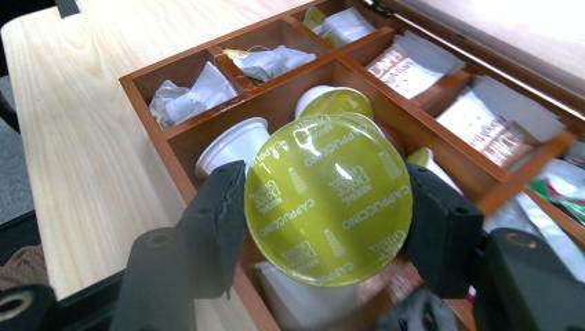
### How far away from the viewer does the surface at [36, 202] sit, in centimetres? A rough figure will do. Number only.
20

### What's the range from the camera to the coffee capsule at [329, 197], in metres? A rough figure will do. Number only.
0.08

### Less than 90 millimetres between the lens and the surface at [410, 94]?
no

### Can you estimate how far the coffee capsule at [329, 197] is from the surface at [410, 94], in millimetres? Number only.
142

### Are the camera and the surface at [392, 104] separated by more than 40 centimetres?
no

